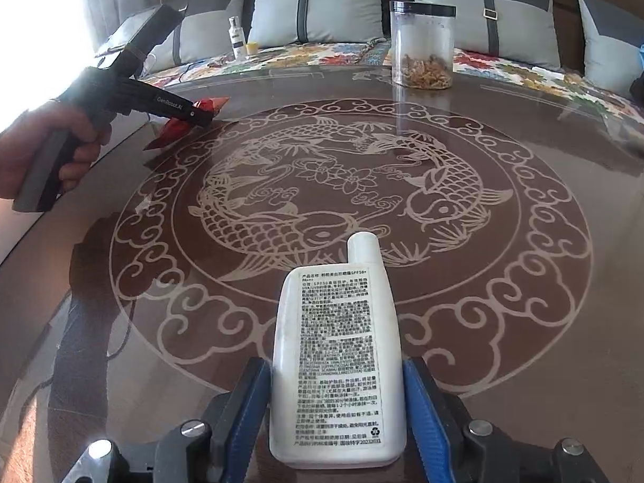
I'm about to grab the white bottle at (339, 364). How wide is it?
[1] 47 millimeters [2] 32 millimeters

[1] 47 millimeters

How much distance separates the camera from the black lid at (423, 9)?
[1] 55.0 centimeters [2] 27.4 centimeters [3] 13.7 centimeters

[2] 27.4 centimeters

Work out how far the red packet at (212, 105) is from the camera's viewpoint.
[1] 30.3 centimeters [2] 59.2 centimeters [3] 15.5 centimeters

[1] 30.3 centimeters

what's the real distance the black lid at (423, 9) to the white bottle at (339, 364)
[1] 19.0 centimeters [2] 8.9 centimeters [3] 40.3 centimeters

[3] 40.3 centimeters

